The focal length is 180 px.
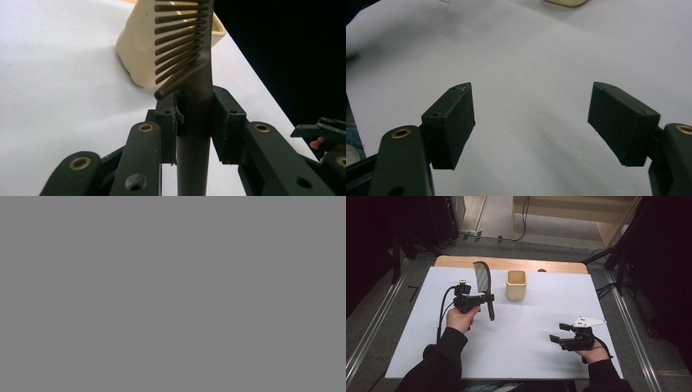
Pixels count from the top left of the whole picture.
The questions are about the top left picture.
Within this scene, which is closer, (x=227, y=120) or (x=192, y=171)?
(x=227, y=120)

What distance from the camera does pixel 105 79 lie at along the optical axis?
8.48 inches

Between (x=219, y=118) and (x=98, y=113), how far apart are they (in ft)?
0.469

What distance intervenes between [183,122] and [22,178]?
0.128m

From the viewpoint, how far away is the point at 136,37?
0.671 ft

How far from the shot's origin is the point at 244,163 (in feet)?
0.249

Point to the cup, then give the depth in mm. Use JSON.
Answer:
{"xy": [138, 52], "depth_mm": 208}

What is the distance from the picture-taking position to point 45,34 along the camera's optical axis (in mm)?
199

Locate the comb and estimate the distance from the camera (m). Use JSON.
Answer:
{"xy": [196, 82], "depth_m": 0.088}

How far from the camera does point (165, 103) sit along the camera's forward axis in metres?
0.088

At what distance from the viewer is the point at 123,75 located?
23.5cm

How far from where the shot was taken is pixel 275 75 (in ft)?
3.428

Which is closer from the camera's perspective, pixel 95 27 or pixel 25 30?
pixel 25 30

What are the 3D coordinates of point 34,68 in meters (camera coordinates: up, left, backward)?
(0.029, 0.134, -0.173)

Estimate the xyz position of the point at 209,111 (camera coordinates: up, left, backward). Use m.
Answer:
(-0.007, -0.019, -0.094)

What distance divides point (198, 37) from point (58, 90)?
6.15 inches

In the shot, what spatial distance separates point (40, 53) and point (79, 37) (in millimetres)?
53

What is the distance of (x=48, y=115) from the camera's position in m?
0.160

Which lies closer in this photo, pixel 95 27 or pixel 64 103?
pixel 64 103
